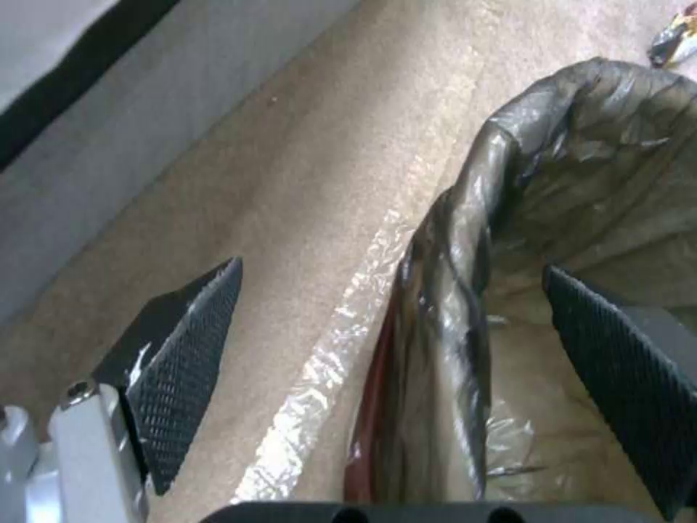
Who is nearer to the camera, the spot at pixel column 147, row 73 or the spot at pixel column 253, row 396?
Answer: the spot at pixel column 147, row 73
Please determine how far apart the spot at pixel column 290, row 89 and the spot at pixel column 375, row 134 are. Report lengths in m.
Answer: roughly 0.11 m
distance the spot at pixel column 147, row 73 and the spot at pixel column 192, row 242
Report lengths in m.
Answer: roughly 0.12 m
Distance of the spot at pixel column 253, row 396 relative to the spot at pixel column 144, row 224? Report lengths in m.
Answer: roughly 0.16 m
Does the spot at pixel column 464, row 110 fall at a range of less than 0.4 m from the camera? Answer yes or no.
Answer: no
Camera distance of the spot at pixel column 290, row 89? Report lengths in m.
Answer: roughly 0.43 m
From the camera's point of view, is the spot at pixel column 375, row 134 more than 0.94 m away? Answer yes or no.
Answer: no
From this vantage point, how far off is the spot at pixel column 192, row 242? Report lengths in m.
Answer: roughly 0.34 m
